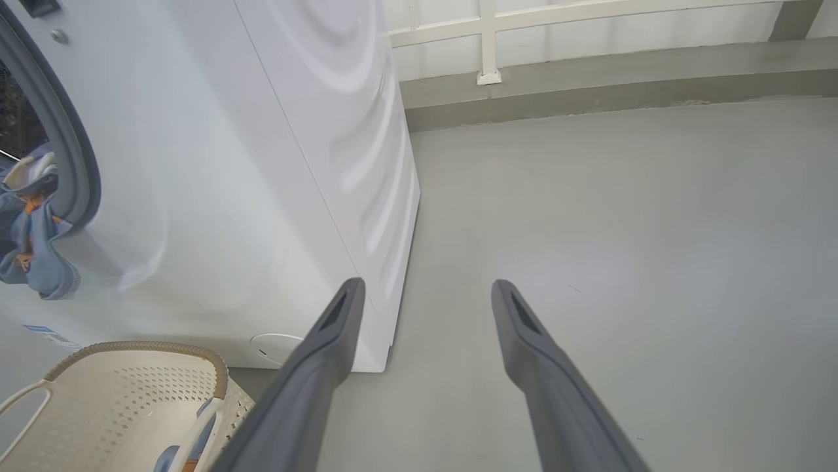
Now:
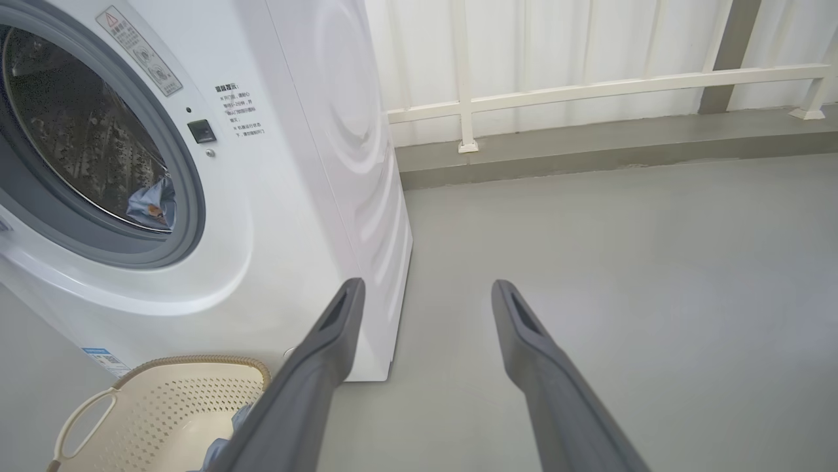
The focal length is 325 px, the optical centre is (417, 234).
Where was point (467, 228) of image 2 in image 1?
[486, 177]
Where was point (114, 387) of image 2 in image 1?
[46, 378]
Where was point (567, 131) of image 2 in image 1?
[610, 59]
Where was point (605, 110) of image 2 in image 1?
[657, 33]
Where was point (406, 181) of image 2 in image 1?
[413, 121]
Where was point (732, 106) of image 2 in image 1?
[813, 33]
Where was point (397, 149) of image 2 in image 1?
[401, 80]
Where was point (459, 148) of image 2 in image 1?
[479, 79]
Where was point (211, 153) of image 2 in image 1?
[60, 37]
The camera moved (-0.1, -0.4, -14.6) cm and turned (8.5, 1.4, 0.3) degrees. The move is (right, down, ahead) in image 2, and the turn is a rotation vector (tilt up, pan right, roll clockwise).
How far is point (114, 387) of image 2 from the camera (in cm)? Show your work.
Match in image 1: (46, 378)
Lens distortion: too large to triangulate
Depth ≈ 47.1 cm
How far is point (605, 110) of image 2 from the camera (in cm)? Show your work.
Match in image 1: (657, 33)
Lens distortion: too large to triangulate
Depth ≈ 116.9 cm
